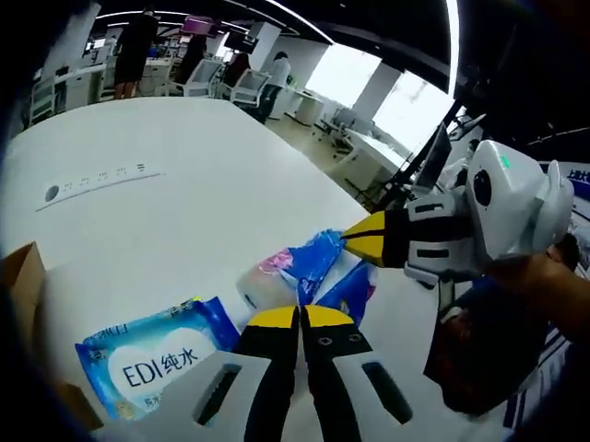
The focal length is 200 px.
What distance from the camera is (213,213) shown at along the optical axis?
27.9cm

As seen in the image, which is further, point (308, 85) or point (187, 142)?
point (308, 85)

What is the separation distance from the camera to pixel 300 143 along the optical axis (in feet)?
10.465

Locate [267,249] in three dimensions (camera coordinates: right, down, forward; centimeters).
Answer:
(-4.9, 4.4, 27.9)

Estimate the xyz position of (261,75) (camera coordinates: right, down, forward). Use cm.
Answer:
(-57.1, -203.1, 218.3)

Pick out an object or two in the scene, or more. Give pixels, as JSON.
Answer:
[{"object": "flat blue plastic wipes packet", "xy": [152, 366]}]

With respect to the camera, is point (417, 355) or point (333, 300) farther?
point (417, 355)

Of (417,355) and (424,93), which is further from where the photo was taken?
(424,93)

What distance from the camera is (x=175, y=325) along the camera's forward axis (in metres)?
0.124

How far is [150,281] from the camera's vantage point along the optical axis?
6.36 inches

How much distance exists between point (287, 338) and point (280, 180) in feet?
1.282

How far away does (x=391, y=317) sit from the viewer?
0.917ft

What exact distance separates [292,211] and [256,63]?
6566 mm

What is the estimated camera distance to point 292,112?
4230mm

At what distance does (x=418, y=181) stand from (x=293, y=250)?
54.7 centimetres

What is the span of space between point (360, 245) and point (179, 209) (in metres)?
0.253

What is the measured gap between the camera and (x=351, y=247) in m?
0.167

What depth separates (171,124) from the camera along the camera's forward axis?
411 mm
